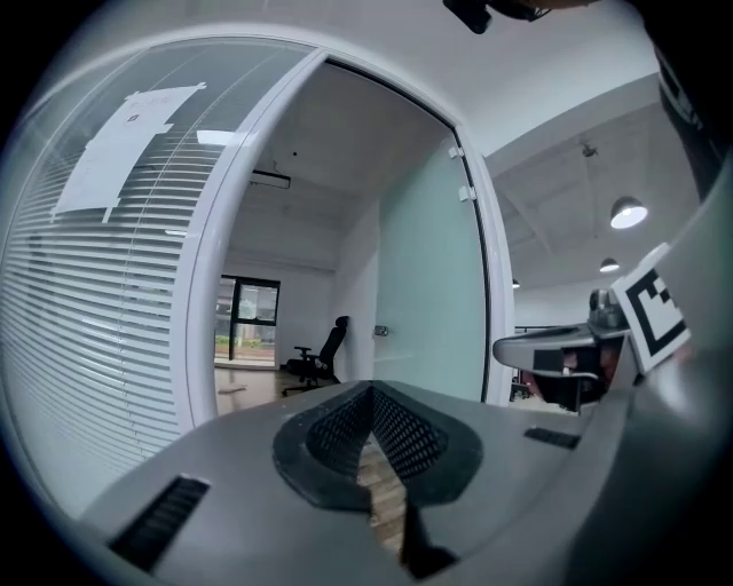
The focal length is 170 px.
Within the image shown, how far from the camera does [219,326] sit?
9.675 ft

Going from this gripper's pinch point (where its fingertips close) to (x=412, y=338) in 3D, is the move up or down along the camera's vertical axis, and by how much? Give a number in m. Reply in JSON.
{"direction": "down", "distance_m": 0.239}

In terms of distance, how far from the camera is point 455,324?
2.680ft

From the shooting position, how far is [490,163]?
0.88 metres

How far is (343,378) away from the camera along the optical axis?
98.48 inches

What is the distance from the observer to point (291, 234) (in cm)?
336.8

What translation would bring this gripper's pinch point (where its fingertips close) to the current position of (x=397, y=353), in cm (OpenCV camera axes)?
(20.7, 37.7, 109.0)

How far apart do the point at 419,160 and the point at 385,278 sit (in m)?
1.03

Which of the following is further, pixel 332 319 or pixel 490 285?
pixel 332 319

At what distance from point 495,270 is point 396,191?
3.710 ft

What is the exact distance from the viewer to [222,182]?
9.63 inches

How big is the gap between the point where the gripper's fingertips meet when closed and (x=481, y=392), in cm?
81.7

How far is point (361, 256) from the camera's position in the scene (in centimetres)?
226.9

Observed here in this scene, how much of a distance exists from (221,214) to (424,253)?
3.419 ft

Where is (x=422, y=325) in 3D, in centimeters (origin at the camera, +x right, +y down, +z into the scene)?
(33.2, 19.8, 103.0)

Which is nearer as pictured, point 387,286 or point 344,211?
point 387,286

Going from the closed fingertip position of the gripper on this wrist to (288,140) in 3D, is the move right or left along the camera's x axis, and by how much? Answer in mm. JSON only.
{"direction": "left", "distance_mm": 1146}

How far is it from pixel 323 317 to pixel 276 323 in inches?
38.03

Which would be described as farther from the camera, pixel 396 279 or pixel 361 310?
pixel 361 310

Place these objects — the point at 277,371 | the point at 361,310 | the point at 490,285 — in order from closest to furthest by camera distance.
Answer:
1. the point at 490,285
2. the point at 361,310
3. the point at 277,371

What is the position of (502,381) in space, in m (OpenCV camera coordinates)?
(0.640, 0.422, 0.651)

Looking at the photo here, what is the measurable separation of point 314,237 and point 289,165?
1549 millimetres

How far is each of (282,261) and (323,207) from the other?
1392 millimetres

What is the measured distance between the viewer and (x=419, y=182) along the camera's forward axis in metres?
1.15

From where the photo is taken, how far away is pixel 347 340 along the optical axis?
2.45 m

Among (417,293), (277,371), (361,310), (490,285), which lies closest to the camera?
(490,285)

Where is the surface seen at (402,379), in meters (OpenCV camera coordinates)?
(0.243, 0.610, 1.140)
